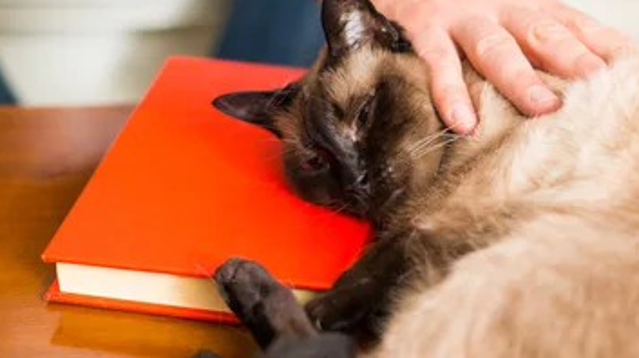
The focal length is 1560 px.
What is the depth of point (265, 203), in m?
0.85
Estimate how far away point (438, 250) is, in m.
0.79
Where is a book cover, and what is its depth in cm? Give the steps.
Location: (194, 205)
Edge pixels: (42, 255), (281, 172)
Apparent size = √((281 − 42)² + (255 − 172)²) = 253 px
Physical size ≈ 13.5 cm
Depth = focal length × physical size ÷ apparent size = 1560 × 13.5 ÷ 253 = 83.2 cm
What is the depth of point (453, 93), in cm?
88.4
